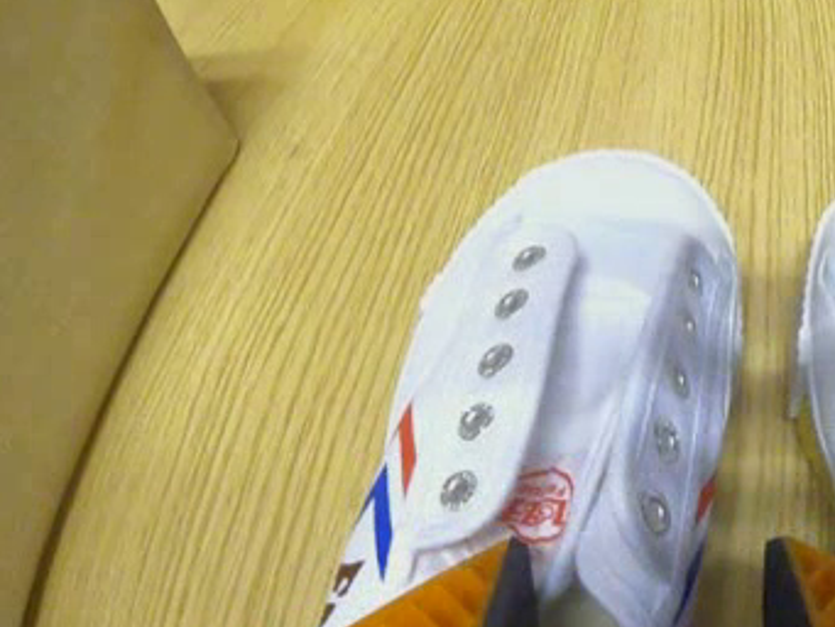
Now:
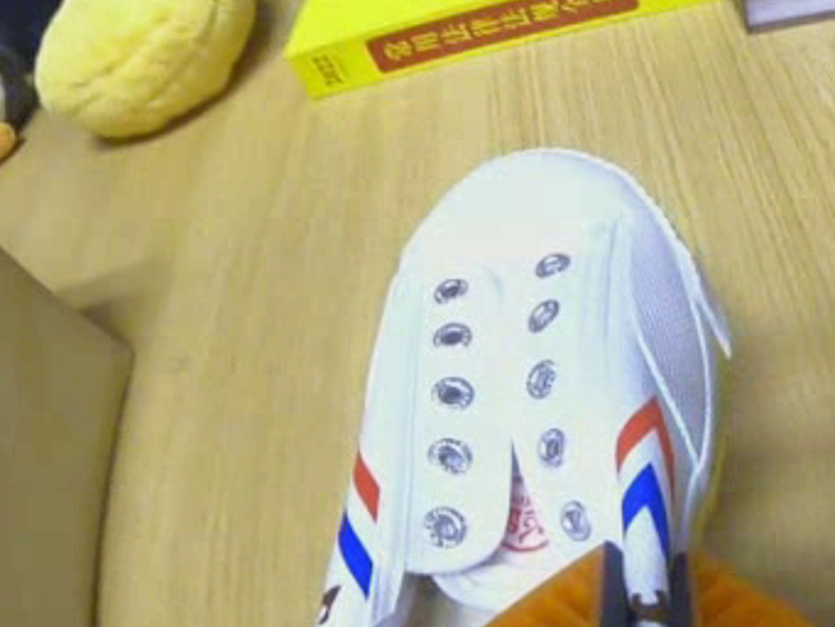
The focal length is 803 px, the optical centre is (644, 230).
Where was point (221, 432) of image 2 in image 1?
[323, 245]
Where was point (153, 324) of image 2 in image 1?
[269, 110]
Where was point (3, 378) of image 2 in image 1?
[83, 115]
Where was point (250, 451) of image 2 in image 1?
[357, 274]
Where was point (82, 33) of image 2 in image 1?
out of view
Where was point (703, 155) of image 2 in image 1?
out of view
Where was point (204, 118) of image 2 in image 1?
out of view
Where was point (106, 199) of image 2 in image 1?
out of view
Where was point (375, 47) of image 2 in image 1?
out of view
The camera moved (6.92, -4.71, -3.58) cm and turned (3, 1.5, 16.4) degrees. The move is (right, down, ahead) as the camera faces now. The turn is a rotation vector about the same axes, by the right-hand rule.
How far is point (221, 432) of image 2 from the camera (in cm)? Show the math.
Match in image 1: (323, 245)
Lens distortion: too large to triangulate
Depth: about 30.5 cm
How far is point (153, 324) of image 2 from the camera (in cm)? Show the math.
Match in image 1: (269, 110)
Lens distortion: too large to triangulate
Depth: about 36.0 cm
